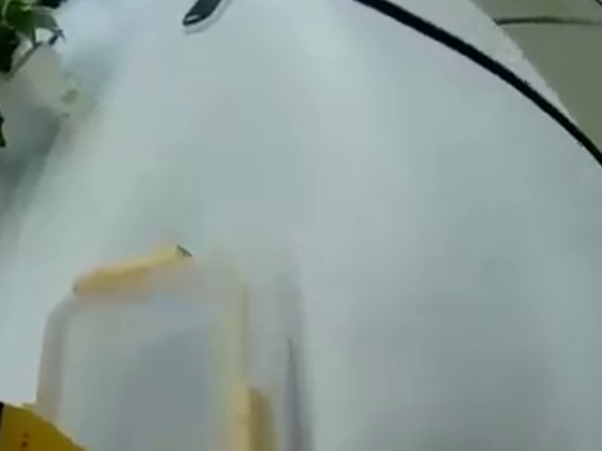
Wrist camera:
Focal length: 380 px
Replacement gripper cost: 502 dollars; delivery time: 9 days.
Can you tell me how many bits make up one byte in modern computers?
Eight bits.
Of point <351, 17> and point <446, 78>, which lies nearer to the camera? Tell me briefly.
Closer: point <446, 78>
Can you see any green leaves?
Yes, at the top left.
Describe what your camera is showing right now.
A blurry view of a white surface with a clear container with yellow edges at the lower left, a leafy plant at the upper left, and a dark cable or edge curving across the upper right.
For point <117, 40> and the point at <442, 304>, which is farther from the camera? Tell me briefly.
Point <117, 40>, I'd say.
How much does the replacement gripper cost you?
502 dollars
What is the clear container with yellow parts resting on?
The white surface.
